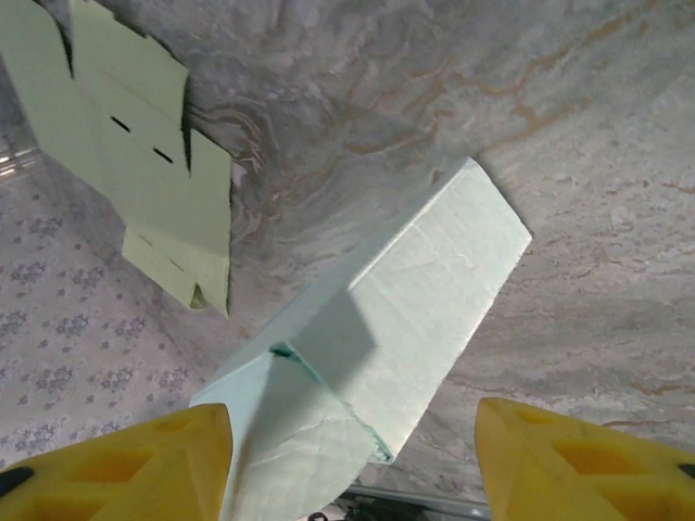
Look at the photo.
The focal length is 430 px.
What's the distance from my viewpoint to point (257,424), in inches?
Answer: 3.8 in
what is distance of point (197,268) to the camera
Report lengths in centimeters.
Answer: 40.6 cm
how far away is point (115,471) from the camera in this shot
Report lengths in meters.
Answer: 0.073 m
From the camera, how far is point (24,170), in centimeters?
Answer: 74.4 cm
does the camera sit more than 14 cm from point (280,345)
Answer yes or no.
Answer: no
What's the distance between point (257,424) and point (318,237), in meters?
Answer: 0.168 m
